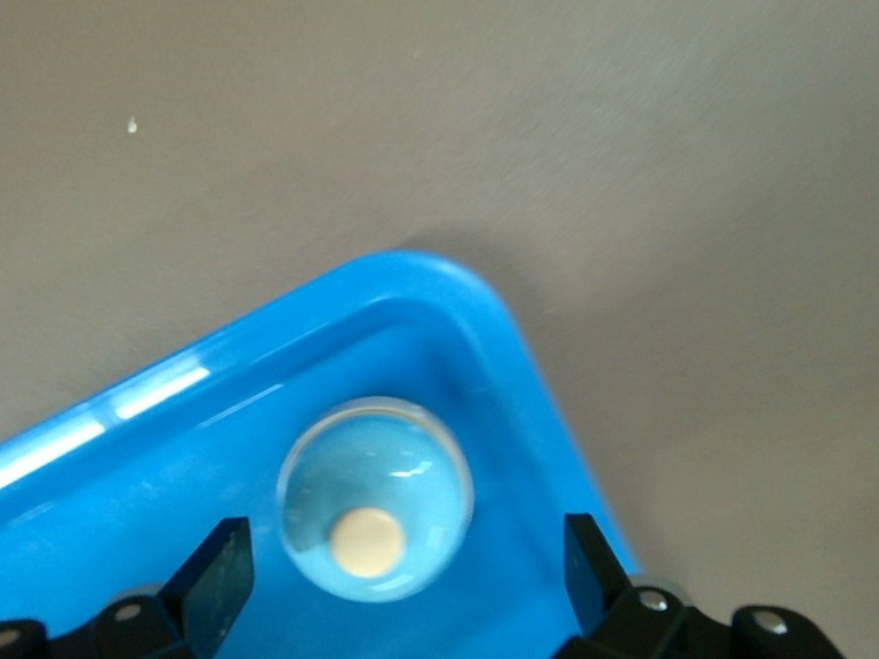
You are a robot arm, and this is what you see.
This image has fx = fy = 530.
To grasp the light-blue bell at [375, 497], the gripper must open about 2.5 inches.
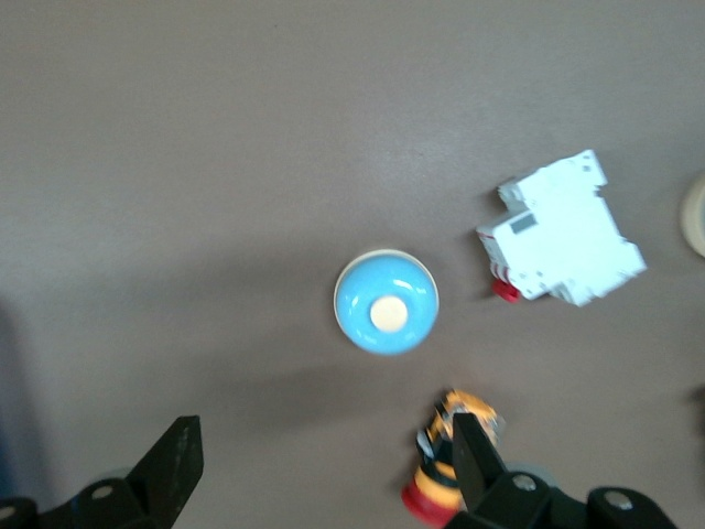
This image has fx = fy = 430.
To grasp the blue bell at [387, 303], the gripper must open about 2.4 inches.
